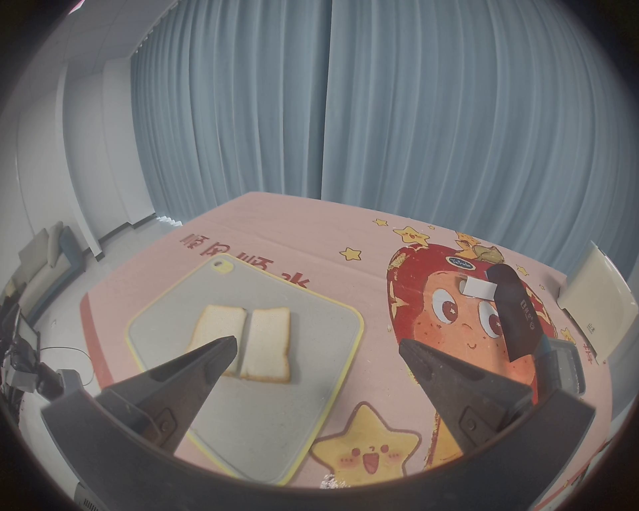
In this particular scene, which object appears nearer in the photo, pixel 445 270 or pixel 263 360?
pixel 263 360

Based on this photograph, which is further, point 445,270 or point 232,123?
point 232,123

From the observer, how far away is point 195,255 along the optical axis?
27.3 centimetres

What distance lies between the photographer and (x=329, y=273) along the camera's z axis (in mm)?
250

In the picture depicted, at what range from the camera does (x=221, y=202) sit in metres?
1.430

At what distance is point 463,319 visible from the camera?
0.183 meters

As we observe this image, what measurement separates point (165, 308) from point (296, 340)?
0.184 m

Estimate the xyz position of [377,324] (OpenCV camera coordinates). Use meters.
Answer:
(0.066, 0.079, 0.185)

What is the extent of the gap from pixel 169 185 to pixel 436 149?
2.593m

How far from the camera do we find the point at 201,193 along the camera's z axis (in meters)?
1.476

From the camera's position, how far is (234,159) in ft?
3.733

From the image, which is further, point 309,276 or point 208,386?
point 309,276

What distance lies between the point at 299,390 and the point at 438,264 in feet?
0.964

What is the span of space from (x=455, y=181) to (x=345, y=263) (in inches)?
33.40

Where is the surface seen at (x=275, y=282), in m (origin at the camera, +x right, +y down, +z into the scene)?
(-0.060, 0.037, 0.229)

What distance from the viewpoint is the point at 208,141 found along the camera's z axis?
1.117 m

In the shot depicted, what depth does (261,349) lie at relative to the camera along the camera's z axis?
0.145 metres
